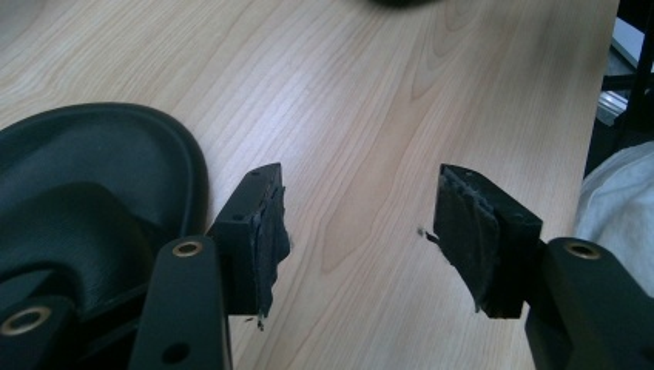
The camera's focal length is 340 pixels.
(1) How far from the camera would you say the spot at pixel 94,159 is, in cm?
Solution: Maybe 15.4 cm.
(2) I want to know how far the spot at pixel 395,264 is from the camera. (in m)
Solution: Looks like 0.181 m.
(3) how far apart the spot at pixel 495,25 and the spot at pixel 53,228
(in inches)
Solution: About 12.1 in, straight-line.
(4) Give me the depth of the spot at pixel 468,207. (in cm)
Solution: I'd say 8.6 cm.
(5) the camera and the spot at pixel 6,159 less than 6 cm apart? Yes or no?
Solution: no
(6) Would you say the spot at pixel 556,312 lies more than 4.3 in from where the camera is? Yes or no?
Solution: no
